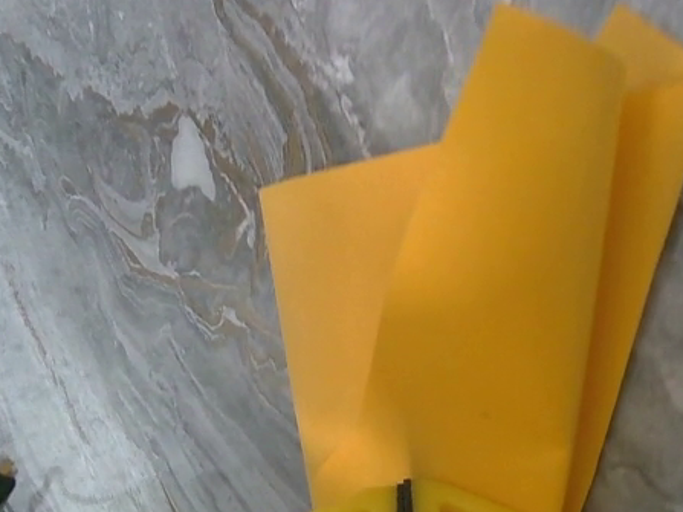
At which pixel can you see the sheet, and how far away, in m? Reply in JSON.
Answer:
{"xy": [504, 301], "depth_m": 0.071}

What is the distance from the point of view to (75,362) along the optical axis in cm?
24.8

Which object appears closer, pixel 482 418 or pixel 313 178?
pixel 482 418

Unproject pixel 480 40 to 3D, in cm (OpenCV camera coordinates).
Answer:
(1.8, -2.7, 7.6)

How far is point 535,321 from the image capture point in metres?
0.069

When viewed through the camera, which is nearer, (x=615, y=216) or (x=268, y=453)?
(x=615, y=216)

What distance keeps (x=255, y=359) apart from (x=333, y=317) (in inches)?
1.39

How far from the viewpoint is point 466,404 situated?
79 mm

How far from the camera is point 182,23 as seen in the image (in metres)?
0.136

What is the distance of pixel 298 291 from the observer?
112 mm

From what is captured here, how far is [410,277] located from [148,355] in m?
0.125

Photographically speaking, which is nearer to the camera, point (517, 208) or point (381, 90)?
point (517, 208)

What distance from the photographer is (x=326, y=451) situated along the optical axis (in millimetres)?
113

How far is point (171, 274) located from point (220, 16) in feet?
0.221

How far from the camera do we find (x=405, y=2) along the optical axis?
0.277 feet

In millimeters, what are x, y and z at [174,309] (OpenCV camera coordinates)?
(-44, 14, 163)

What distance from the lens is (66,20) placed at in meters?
0.193
